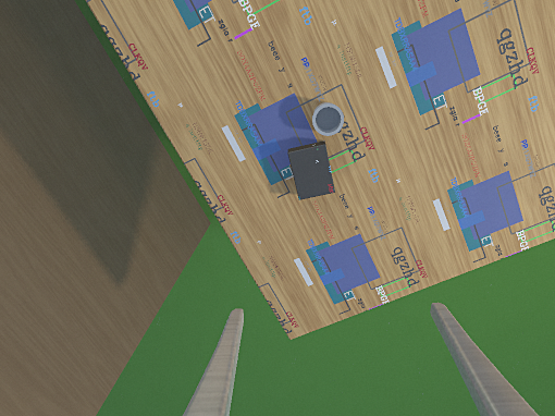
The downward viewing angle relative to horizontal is 69°.
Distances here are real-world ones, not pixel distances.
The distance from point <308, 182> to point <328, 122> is 6.7 cm.
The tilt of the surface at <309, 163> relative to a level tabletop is 0°.
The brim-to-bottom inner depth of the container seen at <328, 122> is 1.7 cm.
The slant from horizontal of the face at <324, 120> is 1°.
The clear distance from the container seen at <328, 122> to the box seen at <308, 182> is 0.9 cm.
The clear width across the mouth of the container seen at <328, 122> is 2.6 cm.
